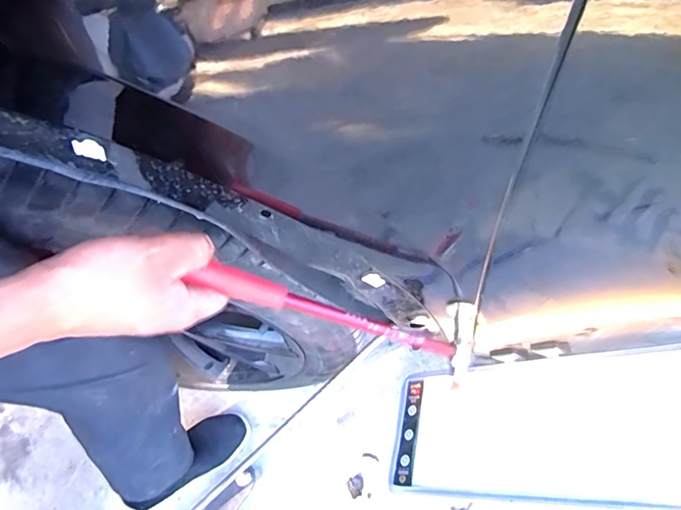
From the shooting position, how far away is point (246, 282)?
361 mm

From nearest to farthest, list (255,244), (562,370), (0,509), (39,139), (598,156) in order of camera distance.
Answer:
1. (598,156)
2. (39,139)
3. (255,244)
4. (562,370)
5. (0,509)

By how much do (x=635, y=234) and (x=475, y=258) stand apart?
11.9cm

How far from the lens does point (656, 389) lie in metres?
0.53

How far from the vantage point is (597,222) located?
345 millimetres

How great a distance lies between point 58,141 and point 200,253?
0.12m

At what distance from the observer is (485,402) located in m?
0.65

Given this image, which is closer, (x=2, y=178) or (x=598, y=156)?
(x=598, y=156)

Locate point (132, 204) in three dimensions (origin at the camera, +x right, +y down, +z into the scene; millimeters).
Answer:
(-199, -48, 463)

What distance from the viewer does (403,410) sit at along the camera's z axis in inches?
27.75

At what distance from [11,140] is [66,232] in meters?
0.15

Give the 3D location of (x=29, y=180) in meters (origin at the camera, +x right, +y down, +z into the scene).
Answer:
(-0.288, -0.069, 0.450)

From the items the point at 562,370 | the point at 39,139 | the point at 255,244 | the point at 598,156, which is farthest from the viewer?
the point at 562,370

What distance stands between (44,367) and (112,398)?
94mm

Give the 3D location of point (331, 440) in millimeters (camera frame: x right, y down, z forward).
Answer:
(-17, 386, 998)

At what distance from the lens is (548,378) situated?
0.62 meters

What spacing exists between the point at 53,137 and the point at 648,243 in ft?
1.46

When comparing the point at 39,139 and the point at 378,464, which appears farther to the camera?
the point at 378,464

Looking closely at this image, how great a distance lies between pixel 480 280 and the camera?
42.7cm

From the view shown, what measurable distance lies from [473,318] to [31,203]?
17.31 inches

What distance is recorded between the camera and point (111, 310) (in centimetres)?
31.0

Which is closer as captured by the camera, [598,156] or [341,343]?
[598,156]

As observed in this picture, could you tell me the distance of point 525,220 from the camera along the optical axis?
13.79 inches
